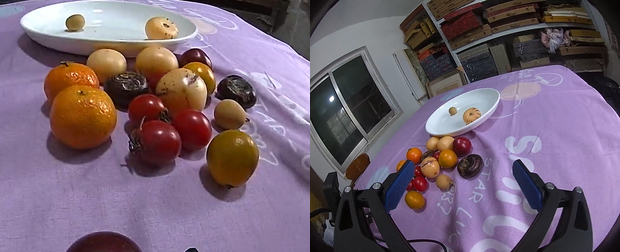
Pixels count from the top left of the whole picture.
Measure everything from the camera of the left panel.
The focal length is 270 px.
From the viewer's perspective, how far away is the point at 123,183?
0.175 metres

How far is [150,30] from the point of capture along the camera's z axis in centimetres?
35.5

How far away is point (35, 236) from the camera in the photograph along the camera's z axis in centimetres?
13.2

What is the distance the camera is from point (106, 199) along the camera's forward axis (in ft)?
0.533

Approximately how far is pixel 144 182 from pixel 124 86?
0.315 feet

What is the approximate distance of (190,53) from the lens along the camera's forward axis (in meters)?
0.295

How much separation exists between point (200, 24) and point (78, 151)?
48.2 cm

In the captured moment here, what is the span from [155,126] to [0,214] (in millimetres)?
115

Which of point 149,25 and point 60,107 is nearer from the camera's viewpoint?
point 60,107

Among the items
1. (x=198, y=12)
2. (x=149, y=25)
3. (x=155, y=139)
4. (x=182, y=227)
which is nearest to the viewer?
(x=182, y=227)

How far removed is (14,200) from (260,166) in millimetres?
190

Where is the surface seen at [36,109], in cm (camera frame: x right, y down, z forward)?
(-10.4, -1.7, 22.7)

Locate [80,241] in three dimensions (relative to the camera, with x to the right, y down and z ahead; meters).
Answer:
(-0.031, 0.050, 0.106)

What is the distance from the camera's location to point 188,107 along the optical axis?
0.734 feet

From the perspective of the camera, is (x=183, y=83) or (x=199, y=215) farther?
(x=183, y=83)

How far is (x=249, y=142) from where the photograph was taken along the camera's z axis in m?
0.178

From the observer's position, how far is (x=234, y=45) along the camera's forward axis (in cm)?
48.8
